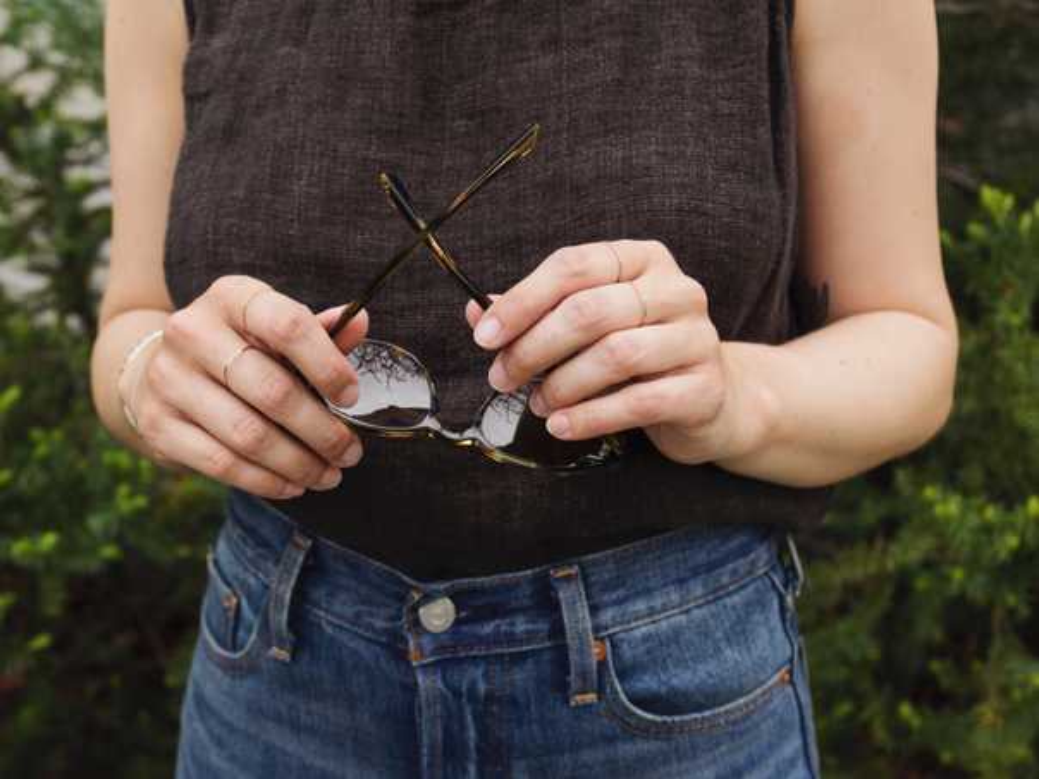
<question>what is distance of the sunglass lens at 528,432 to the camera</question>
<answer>~61.7cm</answer>
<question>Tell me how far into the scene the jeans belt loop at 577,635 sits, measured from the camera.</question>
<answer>~65.3cm</answer>
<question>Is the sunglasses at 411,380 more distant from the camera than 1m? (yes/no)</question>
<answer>no</answer>
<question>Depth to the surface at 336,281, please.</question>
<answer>~65.9cm</answer>
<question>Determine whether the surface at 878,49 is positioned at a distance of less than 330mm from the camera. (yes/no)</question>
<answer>no</answer>
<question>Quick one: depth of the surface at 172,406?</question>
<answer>~61.8cm</answer>
